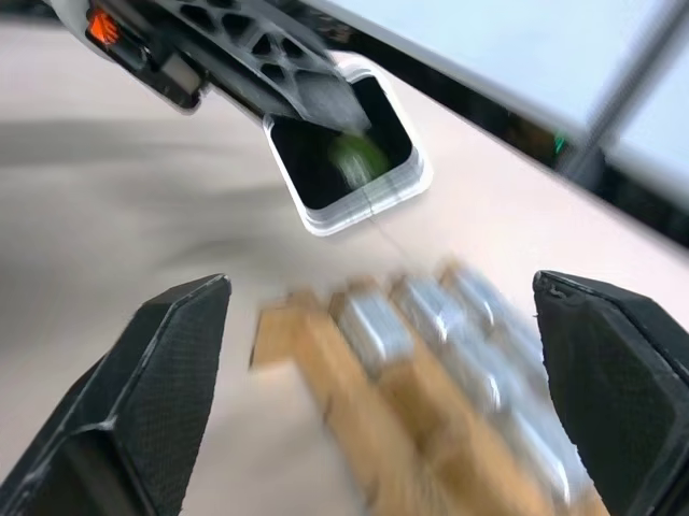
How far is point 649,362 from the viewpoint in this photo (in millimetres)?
61

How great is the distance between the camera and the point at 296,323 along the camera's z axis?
23.9 centimetres

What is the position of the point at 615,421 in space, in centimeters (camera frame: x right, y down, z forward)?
(4.4, 2.7, 6.8)

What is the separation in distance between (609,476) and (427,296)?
0.201m

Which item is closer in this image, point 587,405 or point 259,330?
point 587,405

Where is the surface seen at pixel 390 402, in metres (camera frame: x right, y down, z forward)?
(0.025, 0.072, 0.208)

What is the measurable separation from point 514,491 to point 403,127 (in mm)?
168

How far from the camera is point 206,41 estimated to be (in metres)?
0.121

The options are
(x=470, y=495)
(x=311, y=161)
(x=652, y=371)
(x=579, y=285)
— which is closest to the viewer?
(x=652, y=371)

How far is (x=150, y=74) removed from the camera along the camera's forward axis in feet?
0.477

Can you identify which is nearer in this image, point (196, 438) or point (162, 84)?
point (196, 438)

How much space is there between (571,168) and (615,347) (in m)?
0.819

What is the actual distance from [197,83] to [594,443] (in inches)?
6.35

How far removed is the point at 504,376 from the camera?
0.754 feet

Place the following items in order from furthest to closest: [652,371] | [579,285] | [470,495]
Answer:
[470,495], [579,285], [652,371]

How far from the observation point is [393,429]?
196 mm

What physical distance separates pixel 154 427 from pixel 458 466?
0.576ft

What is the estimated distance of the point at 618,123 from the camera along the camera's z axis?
2.295 ft

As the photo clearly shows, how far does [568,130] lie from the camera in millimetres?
748

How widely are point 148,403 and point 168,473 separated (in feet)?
0.045

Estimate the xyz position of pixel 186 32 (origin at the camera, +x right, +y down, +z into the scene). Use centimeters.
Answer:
(-4.5, -6.6, 12.5)

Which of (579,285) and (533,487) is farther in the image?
(533,487)

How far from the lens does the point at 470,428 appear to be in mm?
209
